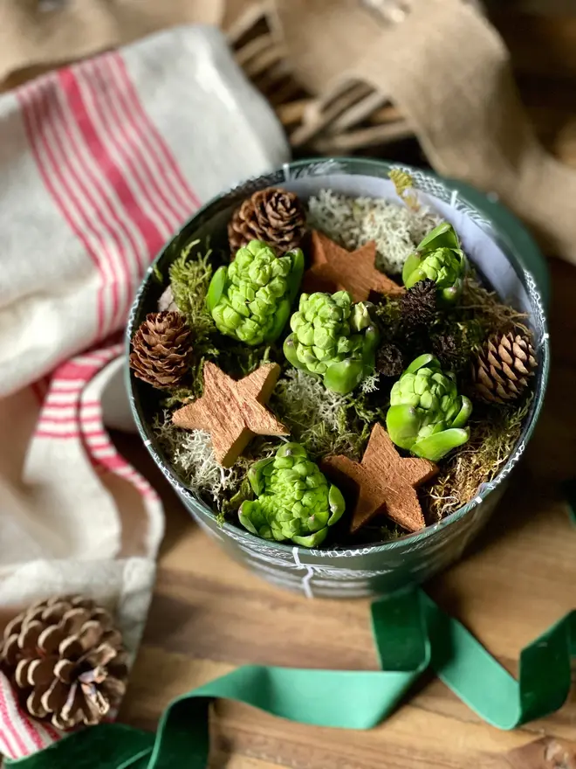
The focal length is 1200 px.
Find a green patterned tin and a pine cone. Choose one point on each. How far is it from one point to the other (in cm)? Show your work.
Green patterned tin: pixel (493, 263), depth ≈ 65.4 cm
Pine cone: pixel (268, 220), depth ≈ 63.8 cm
Offset in the image plane ≈ 12.4 cm
Depth offset = 65.4 - 63.8 = 1.6 cm
Distance = √(offset in the image plane² + depth offset²) = √(12.4² + 1.6²) = 12.5 cm
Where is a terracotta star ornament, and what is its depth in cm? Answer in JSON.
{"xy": [232, 411], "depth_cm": 60.8}
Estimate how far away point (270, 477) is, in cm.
58.9
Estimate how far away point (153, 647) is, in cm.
72.2
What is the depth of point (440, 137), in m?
0.775
